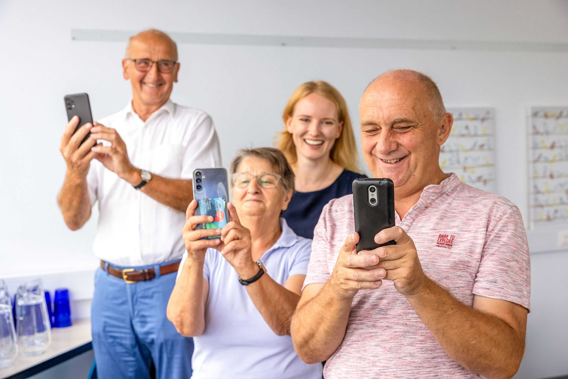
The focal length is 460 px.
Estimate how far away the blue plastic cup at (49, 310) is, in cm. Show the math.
Opposite edges: (45, 290), (53, 326)
Real size ≈ 19.7 cm
Apparent size = √((53 - 45)² + (326 - 290)²) = 37 px
Depth = focal length · real size / apparent size = 460 · 19.7 / 37 = 244.9 cm
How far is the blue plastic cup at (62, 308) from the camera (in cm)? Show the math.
Opposite edges: (62, 288), (62, 327)
Real size ≈ 20.6 cm
Apparent size = 327 - 288 = 39 px
Depth = focal length · real size / apparent size = 460 · 20.6 / 39 = 243.0 cm
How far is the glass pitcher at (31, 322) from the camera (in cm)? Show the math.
Opposite edges: (26, 283), (37, 355)
Real size ≈ 32.6 cm
Apparent size = √((37 - 26)² + (355 - 283)²) = 73 px
Depth = focal length · real size / apparent size = 460 · 32.6 / 73 = 205.4 cm
